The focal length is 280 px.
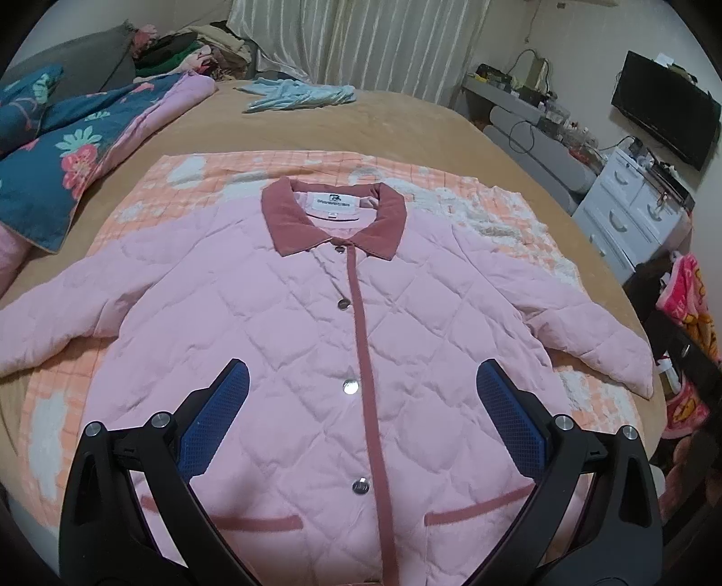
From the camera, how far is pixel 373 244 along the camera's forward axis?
0.394 metres

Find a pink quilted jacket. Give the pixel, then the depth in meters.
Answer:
[289,325], 0.288 meters

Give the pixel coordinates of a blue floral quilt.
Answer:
(59, 153)

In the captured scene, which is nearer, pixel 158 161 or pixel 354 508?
pixel 354 508

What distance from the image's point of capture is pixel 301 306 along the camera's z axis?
309 millimetres

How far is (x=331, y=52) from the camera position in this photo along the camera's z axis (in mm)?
1791

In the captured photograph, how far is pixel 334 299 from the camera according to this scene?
1.063ft

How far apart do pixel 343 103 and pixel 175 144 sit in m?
0.713

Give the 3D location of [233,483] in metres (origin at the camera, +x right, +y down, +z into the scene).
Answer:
(-0.101, 0.157, 0.164)

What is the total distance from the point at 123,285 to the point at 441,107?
171.8cm

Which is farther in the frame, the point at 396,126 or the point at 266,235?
the point at 396,126

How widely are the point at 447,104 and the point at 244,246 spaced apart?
2825 millimetres

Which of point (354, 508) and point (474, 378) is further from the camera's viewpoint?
point (474, 378)

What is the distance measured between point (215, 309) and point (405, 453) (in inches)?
9.61

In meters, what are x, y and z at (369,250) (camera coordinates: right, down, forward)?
(0.012, -0.052, 0.387)

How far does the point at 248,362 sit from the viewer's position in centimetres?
24.7

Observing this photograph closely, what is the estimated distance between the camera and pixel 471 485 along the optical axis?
0.194 metres

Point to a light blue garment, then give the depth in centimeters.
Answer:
(297, 92), 89.5 centimeters

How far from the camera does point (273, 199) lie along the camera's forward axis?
40.4 cm

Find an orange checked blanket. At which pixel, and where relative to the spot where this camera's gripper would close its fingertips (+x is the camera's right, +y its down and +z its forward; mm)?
(315,162), offset (-99, -308, 432)

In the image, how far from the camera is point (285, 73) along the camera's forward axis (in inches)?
68.78
